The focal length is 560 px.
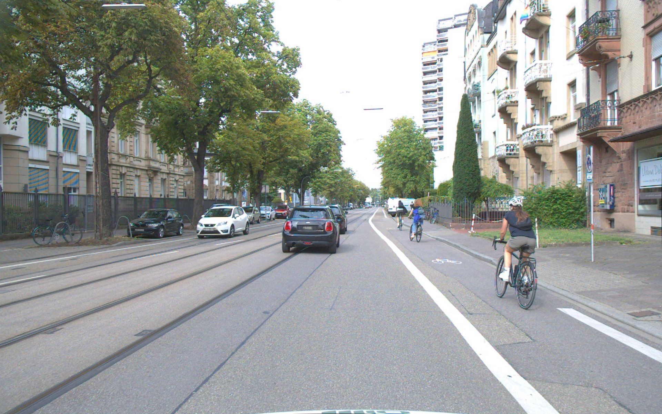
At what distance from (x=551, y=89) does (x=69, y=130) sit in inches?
1269

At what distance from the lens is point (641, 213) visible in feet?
70.1

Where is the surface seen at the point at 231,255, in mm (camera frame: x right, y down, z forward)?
(-3089, 1451, 16341)

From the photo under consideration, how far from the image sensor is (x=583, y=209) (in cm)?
2596

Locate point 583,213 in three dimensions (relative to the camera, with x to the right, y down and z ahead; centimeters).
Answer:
(1162, 44, 2621)

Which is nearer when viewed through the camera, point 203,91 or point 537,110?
point 203,91

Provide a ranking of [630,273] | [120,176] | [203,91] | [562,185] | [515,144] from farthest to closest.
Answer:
1. [120,176]
2. [515,144]
3. [203,91]
4. [562,185]
5. [630,273]

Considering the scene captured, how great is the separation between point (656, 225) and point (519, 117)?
19763 mm

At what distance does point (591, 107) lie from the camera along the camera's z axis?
86.4 ft

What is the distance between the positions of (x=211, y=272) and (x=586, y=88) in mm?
21819

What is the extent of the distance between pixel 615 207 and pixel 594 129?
10.8 feet

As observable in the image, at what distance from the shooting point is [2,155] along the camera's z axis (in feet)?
109

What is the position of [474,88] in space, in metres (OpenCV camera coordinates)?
(13.21, -10.50, 53.30)

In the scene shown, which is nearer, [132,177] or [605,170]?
[605,170]

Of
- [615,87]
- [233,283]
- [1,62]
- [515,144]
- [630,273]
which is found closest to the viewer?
[233,283]

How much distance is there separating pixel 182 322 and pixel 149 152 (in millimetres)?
48528

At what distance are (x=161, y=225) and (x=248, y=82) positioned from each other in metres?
10.0

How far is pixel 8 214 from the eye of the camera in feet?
79.5

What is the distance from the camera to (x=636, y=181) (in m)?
21.8

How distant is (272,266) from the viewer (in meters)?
13.5

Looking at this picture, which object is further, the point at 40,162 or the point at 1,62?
the point at 40,162

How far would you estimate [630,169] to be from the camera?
22.3 meters

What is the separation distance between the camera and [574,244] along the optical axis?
17.6 m
